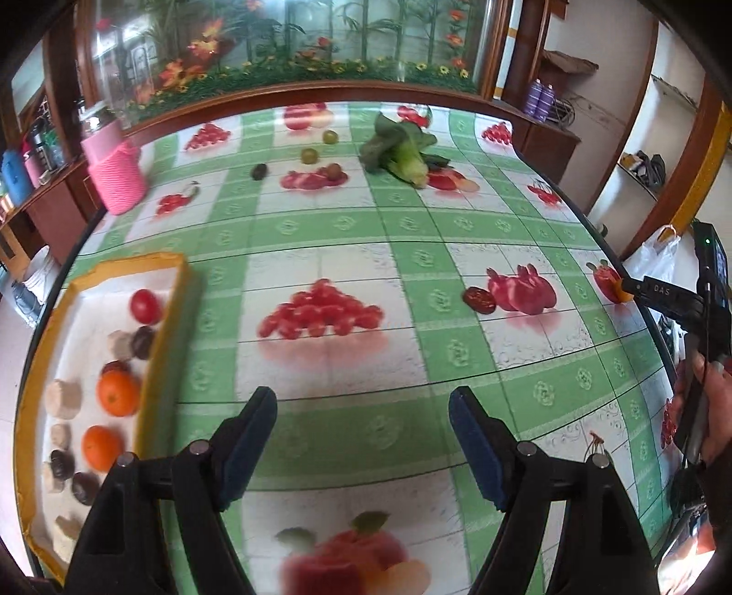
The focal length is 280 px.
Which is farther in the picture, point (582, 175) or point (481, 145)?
point (582, 175)

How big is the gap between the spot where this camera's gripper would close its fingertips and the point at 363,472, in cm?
6.5

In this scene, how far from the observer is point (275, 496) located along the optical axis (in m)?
0.14

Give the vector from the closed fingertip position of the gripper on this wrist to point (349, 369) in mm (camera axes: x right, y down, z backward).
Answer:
(-8, 3, -61)

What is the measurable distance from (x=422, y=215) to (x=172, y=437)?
31.5 cm

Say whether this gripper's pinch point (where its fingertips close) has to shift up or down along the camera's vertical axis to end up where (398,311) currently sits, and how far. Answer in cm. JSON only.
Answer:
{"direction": "up", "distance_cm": 3.7}

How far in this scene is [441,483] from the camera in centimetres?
15.0

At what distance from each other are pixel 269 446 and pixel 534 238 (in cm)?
35.8

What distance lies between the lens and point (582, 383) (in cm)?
19.0

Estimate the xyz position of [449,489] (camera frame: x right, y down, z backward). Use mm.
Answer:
(55, 110, -147)

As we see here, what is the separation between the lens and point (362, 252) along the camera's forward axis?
0.25 meters

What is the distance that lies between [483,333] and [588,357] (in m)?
0.12

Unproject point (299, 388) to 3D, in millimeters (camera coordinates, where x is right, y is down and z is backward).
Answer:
(-41, 49, -181)

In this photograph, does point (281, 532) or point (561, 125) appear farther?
point (561, 125)

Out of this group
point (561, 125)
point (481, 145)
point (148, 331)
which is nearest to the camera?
point (148, 331)

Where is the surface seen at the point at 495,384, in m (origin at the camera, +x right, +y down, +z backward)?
(0.101, 0.052, -0.190)

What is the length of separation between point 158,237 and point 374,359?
0.28m

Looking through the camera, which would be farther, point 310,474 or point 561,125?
point 561,125

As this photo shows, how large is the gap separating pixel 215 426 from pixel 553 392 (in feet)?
0.85

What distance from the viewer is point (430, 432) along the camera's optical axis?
6.66 inches

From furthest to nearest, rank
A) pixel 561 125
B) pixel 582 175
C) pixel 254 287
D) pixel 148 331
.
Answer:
pixel 582 175, pixel 561 125, pixel 254 287, pixel 148 331

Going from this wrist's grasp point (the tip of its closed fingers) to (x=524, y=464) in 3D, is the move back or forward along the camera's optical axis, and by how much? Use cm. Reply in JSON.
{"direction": "back", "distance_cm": 6.7}

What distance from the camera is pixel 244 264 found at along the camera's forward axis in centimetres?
23.9

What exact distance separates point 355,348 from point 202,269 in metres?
0.16

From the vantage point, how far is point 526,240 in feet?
0.95

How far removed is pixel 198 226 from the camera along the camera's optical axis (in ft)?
0.88

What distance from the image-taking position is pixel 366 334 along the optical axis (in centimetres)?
20.7
